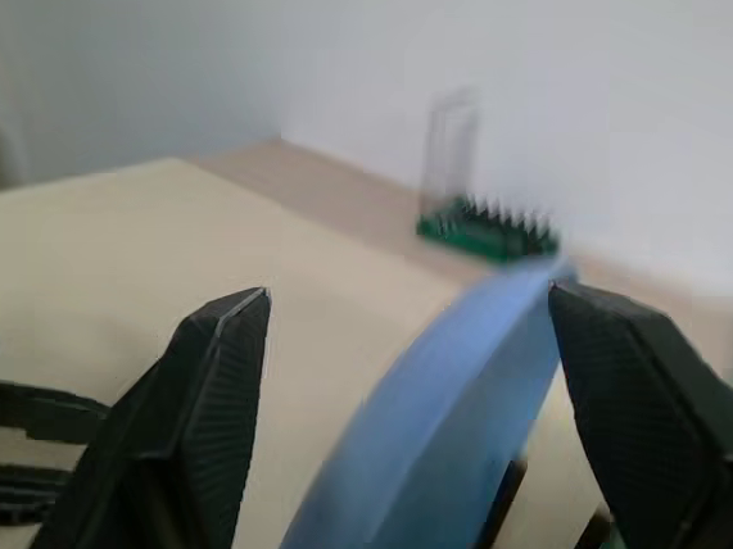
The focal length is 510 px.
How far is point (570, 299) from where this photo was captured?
0.091m

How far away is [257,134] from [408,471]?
2.733ft

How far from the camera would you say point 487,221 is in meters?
0.605

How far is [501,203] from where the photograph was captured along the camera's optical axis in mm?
635

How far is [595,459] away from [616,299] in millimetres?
26

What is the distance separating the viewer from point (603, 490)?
7.8cm

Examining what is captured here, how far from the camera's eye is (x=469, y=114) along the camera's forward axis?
2.037 ft

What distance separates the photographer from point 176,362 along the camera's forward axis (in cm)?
6.7

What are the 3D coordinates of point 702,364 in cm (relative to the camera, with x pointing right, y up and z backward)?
(4.4, -1.2, -6.7)

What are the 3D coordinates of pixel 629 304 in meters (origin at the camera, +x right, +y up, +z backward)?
(0.041, -0.005, -0.080)

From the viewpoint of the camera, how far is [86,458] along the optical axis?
0.191 feet

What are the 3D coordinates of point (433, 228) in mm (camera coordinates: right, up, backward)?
(77, 53, -588)

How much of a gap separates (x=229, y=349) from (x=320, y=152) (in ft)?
2.469

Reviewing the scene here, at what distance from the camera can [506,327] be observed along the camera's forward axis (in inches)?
3.91

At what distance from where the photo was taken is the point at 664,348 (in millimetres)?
69
